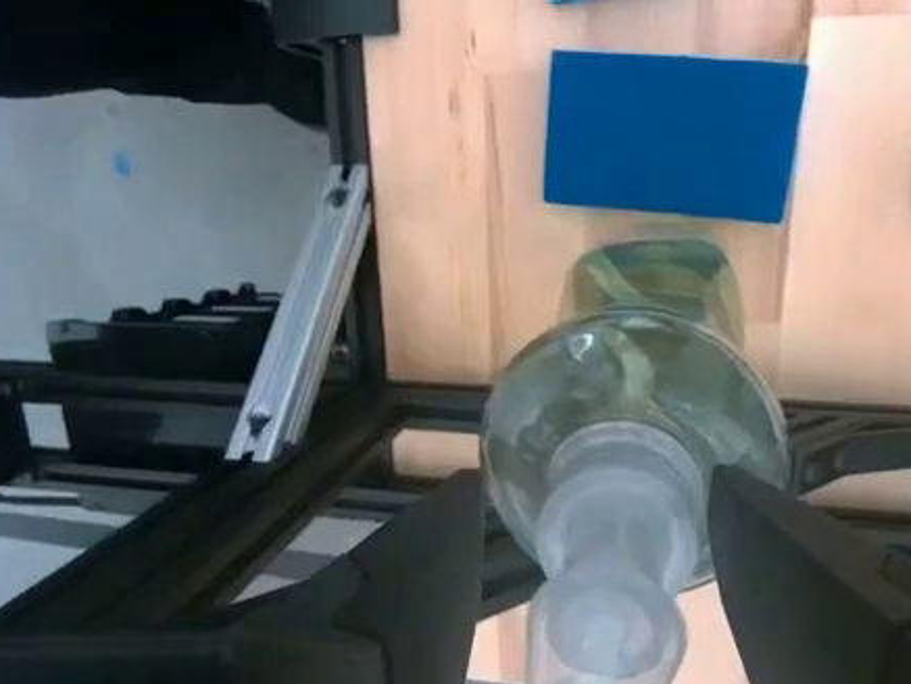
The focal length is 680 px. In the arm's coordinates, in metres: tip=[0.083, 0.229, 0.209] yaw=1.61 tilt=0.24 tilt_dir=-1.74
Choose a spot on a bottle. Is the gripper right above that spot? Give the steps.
Bottle: pixel (630, 399)
Going straight down, the gripper lands at: (604, 494)
Error right in the image ≈ 0.001 m
Error up in the image ≈ 0.008 m
Image right, in the arm's axes = (cos(yaw), sin(yaw)) = (cos(1.61), sin(1.61)) = (-0.039, 0.999)
Image up, in the arm's axes = (-sin(yaw), cos(yaw)) = (-0.999, -0.039)
Move = error right · image right + error up · image up = 0.001 · (-0.039, 0.999) + 0.008 · (-0.999, -0.039) = (-0.008, 0.001) m
Goal = tip + move = (0.083, 0.229) + (-0.008, 0.001) = (0.075, 0.230) m
Length of the move = √((-0.008)² + 0.001²) = 0.008 m
Lined up (within 0.02 m)? 0.008 < 0.02, so yes
